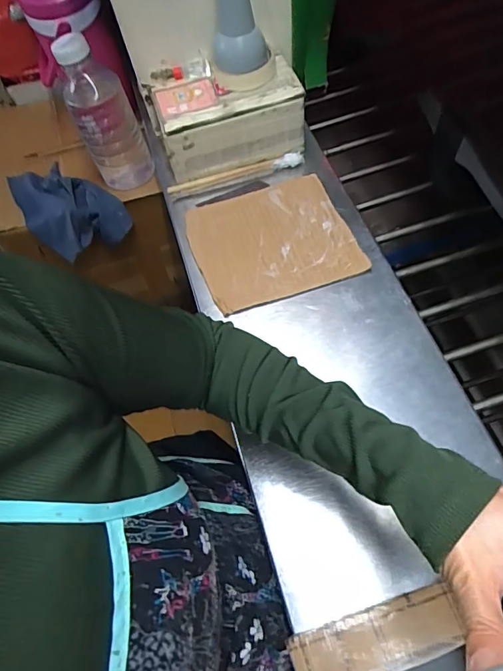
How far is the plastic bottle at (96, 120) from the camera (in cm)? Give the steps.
Edges: (67, 33), (133, 188)
Actual size ≈ 26.5 cm
Size in the image = √((133 − 67)² + (188 − 33)²) = 168 px
Focal length ≈ 450 px
Depth = focal length × actual size / size in the image = 450 × 26.5 / 168 = 71.0 cm
